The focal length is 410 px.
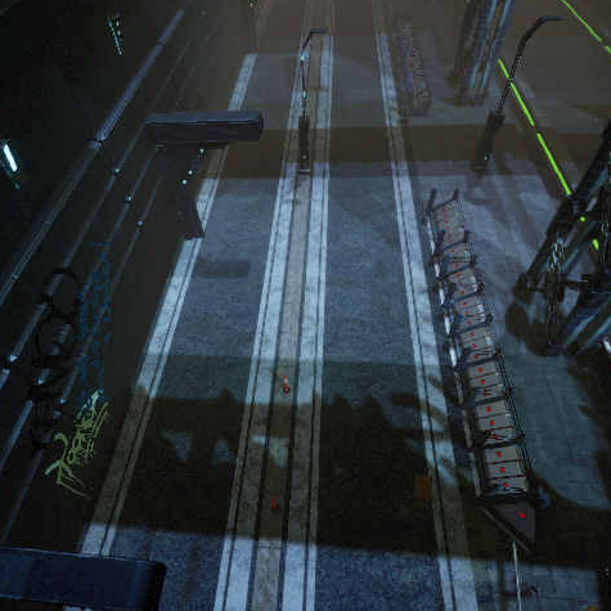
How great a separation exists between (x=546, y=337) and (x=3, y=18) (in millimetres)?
14771

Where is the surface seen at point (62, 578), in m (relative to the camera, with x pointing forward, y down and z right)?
(5.22, 3.64, -3.25)

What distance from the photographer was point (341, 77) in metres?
24.8

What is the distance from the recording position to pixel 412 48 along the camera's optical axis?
83.0 ft

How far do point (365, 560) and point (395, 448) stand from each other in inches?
111

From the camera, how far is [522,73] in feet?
81.5

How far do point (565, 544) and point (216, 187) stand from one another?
17.3m

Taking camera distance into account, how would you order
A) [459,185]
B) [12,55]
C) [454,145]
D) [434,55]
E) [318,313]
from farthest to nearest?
[434,55], [454,145], [459,185], [318,313], [12,55]

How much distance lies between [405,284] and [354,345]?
3.18m

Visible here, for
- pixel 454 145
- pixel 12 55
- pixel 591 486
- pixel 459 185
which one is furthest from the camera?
pixel 454 145

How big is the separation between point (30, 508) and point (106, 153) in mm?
8572

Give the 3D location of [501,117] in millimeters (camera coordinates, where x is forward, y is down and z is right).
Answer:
(16688, -7272, 7534)

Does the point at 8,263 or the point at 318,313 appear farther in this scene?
the point at 318,313

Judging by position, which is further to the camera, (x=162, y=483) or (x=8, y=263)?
(x=162, y=483)

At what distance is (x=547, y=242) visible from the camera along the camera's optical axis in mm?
12812

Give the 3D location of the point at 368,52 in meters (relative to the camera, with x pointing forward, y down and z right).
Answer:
(26.87, -16.10, 3.93)

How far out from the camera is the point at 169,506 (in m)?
10.3

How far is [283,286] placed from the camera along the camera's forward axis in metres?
14.9

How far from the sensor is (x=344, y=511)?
1022cm

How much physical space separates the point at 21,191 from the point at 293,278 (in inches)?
354

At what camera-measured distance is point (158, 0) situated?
14015mm

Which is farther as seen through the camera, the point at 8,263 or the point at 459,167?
the point at 459,167

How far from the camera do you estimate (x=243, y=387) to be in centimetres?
1237
